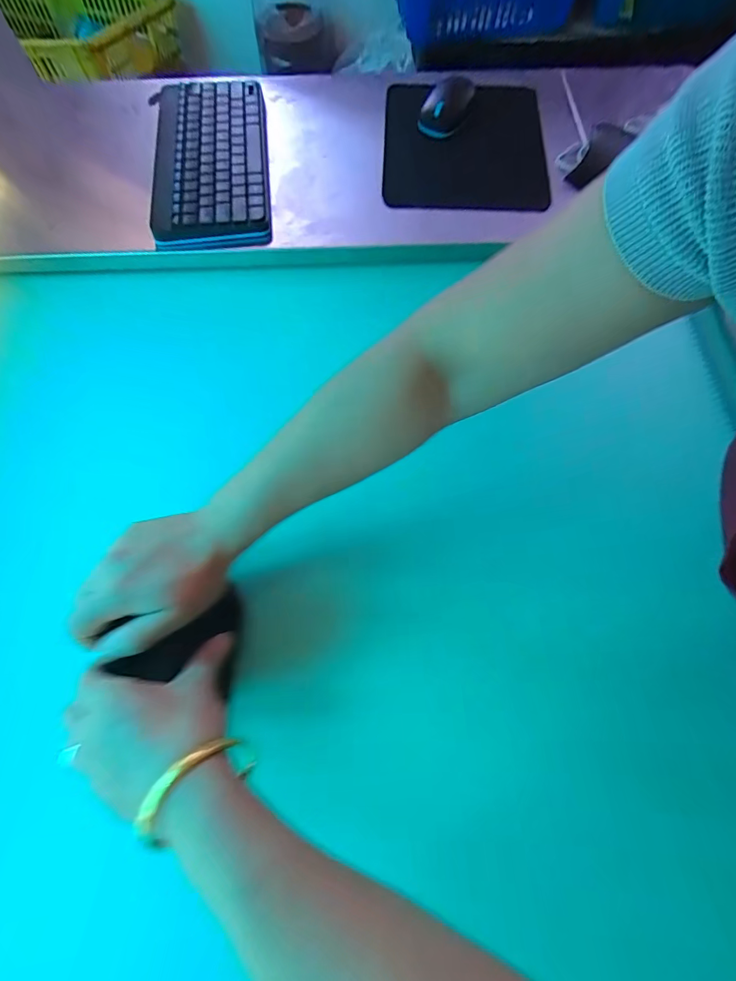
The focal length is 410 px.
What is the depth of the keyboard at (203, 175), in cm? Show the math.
Endpoints: (210, 80), (210, 249)
True span: about 21.5 cm
Apparent span = 249 - 80 = 169 px
Depth = focal length * true span / apparent span = 410 * 21.5 / 169 = 52.2 cm
